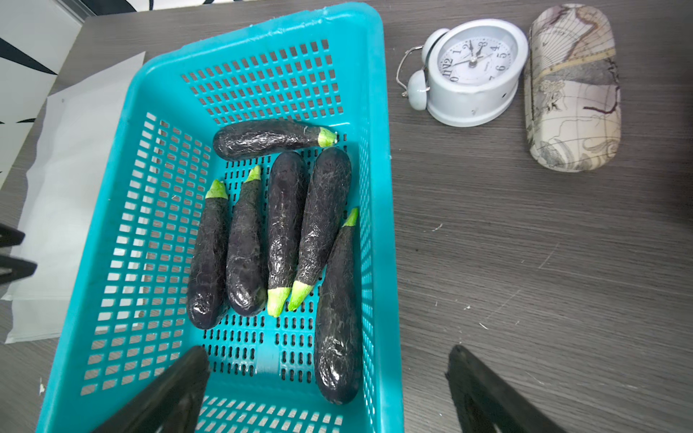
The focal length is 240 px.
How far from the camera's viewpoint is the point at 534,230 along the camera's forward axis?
0.218 m

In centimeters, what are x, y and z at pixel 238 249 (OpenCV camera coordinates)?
(-9.7, 2.9, 24.8)

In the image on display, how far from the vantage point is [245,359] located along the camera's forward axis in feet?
0.831

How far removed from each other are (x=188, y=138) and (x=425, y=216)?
0.963 feet

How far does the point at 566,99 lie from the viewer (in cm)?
20.3

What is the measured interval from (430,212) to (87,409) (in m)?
0.337

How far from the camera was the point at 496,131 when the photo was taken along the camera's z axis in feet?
0.818

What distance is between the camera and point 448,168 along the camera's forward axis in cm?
25.3

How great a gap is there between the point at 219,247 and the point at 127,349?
0.114 metres

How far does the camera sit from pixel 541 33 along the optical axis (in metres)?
0.226

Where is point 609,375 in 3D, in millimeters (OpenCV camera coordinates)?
(207, 110, 182)

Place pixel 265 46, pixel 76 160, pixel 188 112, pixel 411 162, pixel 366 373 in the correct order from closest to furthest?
pixel 366 373 < pixel 265 46 < pixel 411 162 < pixel 188 112 < pixel 76 160

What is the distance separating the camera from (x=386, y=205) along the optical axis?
15.2 centimetres

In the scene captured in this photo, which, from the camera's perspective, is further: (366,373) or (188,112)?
(188,112)

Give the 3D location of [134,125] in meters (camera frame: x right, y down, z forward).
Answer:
(-0.204, -0.089, 0.248)

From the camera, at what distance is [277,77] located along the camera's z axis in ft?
0.836

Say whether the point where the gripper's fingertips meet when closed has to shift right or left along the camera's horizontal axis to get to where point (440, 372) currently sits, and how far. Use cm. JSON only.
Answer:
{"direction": "right", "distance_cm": 9.3}

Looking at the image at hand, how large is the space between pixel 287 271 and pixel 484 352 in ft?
0.615

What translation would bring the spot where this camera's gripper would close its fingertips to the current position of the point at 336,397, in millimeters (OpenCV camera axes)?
(2, 84, 99)

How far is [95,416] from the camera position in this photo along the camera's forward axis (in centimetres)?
19.9

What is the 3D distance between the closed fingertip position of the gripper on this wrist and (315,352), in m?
0.125

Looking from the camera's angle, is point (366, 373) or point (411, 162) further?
point (411, 162)

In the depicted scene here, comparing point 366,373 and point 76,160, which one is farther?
point 76,160

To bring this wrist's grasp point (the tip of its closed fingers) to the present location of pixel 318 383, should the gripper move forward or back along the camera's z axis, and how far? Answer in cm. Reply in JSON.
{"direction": "forward", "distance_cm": 10.4}

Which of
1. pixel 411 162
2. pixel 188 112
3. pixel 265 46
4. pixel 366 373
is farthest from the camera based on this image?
pixel 188 112

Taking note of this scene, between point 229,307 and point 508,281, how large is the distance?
0.280 meters

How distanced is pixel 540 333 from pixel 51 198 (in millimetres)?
705
